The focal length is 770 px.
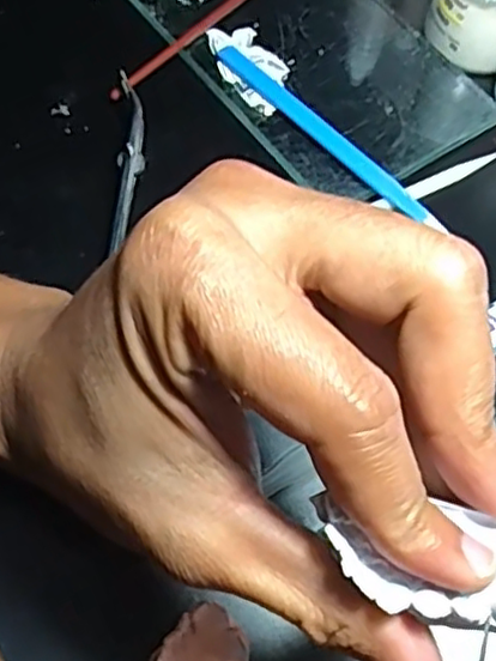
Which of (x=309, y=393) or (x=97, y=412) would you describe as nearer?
(x=309, y=393)

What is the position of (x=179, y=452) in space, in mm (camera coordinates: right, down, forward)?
(-14, 25, 157)

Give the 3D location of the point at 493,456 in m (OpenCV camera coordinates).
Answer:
(0.048, 0.025, 0.150)

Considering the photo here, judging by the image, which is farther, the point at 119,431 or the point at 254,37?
the point at 254,37

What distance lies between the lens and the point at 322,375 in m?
0.136

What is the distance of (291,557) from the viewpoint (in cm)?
15.9

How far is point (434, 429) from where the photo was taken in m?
0.150

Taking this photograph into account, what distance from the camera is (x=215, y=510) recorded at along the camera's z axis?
159 mm

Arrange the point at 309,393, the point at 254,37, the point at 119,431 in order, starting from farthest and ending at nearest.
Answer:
the point at 254,37
the point at 119,431
the point at 309,393

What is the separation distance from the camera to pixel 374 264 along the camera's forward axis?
14.8cm

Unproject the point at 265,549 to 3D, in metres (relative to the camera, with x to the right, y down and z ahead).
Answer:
(0.004, 0.046, 0.159)

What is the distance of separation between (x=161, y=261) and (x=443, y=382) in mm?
58

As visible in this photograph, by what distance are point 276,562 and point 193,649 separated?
0.078 metres

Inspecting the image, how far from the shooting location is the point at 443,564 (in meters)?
0.144

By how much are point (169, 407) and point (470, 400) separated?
0.059 meters

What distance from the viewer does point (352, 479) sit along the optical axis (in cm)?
13.9

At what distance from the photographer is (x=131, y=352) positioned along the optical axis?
0.489 ft

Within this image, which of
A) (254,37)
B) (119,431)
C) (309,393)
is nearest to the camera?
(309,393)

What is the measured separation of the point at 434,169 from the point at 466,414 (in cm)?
21.1

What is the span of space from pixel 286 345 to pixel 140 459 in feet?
0.145

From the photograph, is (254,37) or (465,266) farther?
(254,37)

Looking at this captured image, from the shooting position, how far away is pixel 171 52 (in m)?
0.354
